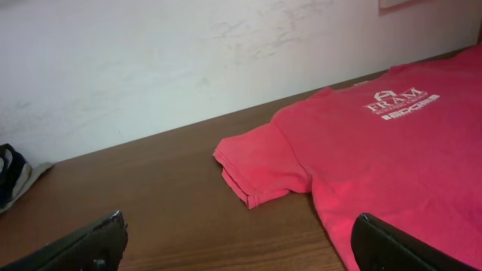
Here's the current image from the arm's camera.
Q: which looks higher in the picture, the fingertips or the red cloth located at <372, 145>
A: The red cloth located at <372, 145> is higher in the picture.
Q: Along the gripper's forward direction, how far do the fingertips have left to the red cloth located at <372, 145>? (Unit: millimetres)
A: Looks like 257mm.
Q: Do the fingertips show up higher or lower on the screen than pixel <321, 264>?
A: The fingertips are higher in the photo.
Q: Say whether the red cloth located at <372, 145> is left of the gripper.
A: no
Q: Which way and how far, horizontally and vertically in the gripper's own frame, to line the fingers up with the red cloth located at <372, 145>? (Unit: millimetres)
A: It's 200mm to the right and 97mm down.
